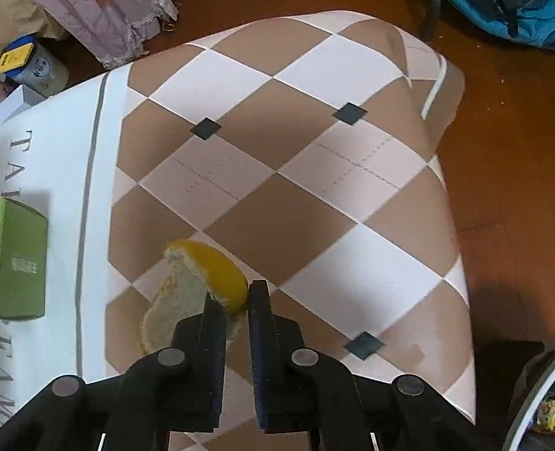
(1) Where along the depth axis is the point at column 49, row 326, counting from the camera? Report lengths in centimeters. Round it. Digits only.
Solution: 19
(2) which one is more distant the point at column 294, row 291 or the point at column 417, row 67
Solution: point at column 417, row 67
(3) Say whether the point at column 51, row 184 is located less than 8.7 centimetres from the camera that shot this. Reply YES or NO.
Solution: NO
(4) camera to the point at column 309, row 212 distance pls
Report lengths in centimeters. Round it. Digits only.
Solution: 17
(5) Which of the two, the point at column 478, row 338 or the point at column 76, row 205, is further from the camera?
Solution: point at column 478, row 338
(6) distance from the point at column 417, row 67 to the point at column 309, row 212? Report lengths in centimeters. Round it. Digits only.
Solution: 16
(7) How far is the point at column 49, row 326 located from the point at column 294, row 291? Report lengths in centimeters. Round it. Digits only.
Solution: 17
